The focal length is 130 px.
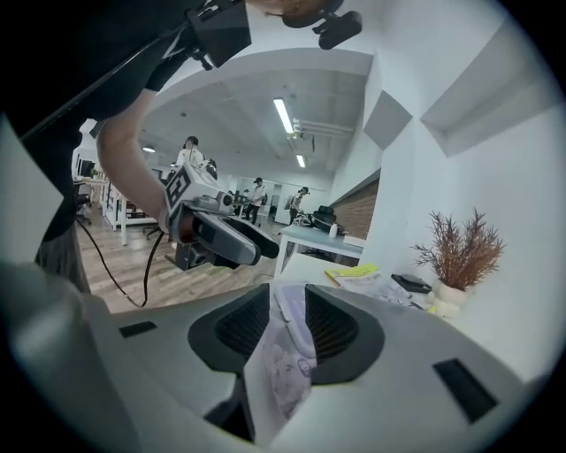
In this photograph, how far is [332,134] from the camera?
8.537ft

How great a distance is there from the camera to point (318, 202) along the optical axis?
4615mm

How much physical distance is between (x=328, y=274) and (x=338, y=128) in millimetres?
3089

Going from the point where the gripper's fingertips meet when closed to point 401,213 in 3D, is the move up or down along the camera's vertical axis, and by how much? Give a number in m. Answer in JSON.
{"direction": "up", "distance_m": 0.089}

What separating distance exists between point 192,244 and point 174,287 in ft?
4.933

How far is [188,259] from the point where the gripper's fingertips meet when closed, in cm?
15.5

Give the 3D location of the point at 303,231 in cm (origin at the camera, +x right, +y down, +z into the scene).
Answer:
(17.1, 8.5, 121.9)

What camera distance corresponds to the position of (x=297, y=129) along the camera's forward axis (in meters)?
2.761

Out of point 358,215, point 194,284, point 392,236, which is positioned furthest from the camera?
point 358,215

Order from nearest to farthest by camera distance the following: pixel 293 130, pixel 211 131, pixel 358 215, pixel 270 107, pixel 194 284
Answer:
pixel 194 284 → pixel 358 215 → pixel 270 107 → pixel 293 130 → pixel 211 131

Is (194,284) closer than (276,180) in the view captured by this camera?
Yes

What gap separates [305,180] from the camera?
15.240 ft

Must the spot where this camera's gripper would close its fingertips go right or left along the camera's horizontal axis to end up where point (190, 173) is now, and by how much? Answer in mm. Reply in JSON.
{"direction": "left", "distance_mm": 127}

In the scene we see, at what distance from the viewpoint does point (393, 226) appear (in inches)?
20.51

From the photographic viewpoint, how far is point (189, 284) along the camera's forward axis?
1213mm

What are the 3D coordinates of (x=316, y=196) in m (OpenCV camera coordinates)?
(1.094, -0.893, 4.626)

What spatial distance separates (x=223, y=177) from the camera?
16.532 feet

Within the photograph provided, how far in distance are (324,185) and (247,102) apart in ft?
11.256

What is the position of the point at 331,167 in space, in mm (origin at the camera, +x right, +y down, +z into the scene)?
(1650, -1955, 4484)

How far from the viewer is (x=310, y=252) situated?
281.2 centimetres

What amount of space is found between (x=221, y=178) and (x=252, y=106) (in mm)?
3228

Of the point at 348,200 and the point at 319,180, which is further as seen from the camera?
the point at 319,180

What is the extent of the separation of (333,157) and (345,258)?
11.000ft

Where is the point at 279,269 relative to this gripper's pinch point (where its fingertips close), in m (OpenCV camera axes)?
(-0.037, 0.340, 0.971)

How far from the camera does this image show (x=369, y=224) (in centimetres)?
129.6

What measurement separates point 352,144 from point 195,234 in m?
3.045

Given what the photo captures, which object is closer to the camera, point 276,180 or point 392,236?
point 392,236
